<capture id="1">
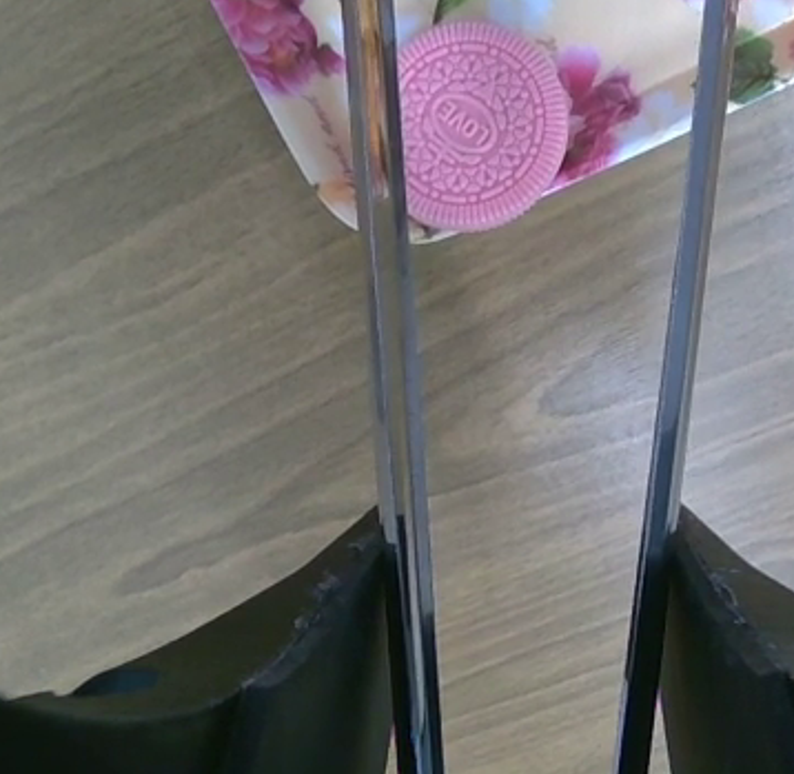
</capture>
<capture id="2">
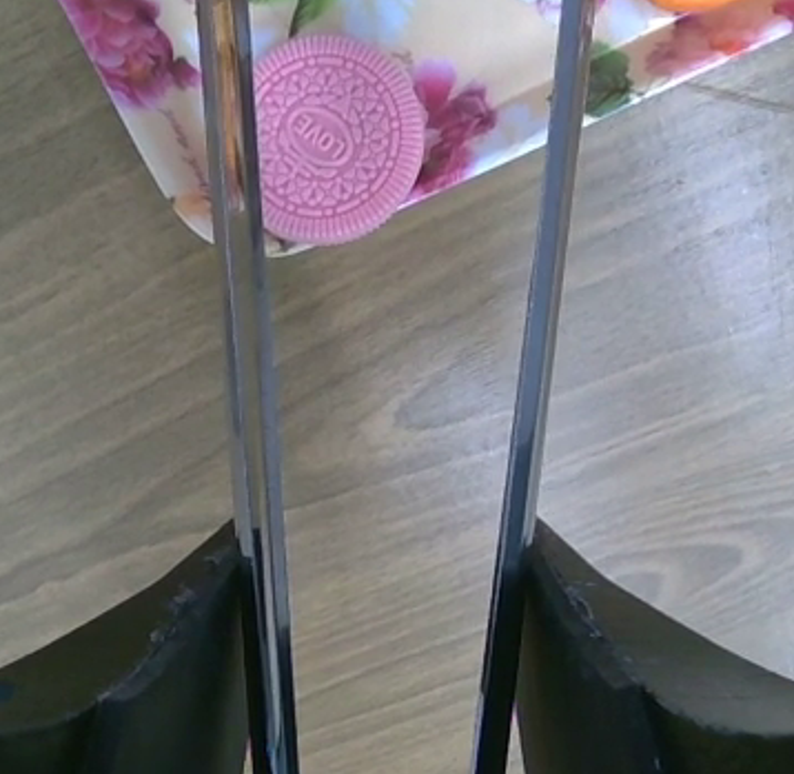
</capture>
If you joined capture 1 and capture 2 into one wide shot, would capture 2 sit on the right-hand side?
yes

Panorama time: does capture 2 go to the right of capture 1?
yes

